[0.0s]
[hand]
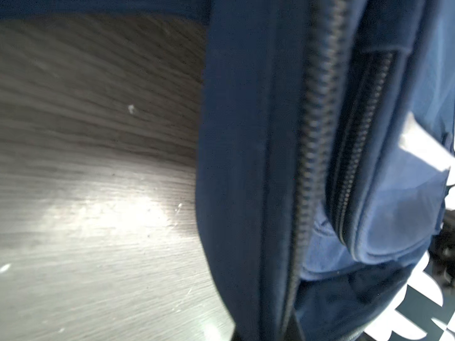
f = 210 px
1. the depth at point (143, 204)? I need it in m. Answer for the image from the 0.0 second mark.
0.119 m.
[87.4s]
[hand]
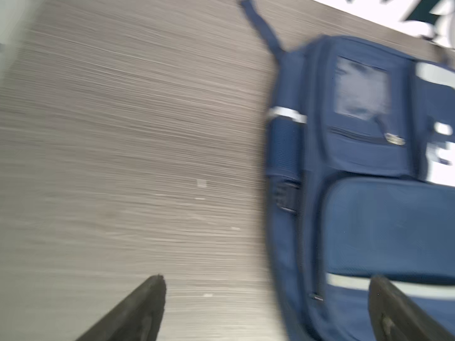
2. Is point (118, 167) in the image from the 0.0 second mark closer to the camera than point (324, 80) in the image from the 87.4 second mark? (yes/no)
Yes.
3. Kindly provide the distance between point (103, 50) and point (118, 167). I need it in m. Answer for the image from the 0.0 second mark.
0.044 m.
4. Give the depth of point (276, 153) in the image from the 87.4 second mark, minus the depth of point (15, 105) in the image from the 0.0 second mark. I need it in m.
0.176 m.
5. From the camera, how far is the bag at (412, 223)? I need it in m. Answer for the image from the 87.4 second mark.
0.207 m.
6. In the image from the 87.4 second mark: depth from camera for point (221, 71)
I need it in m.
0.327 m.
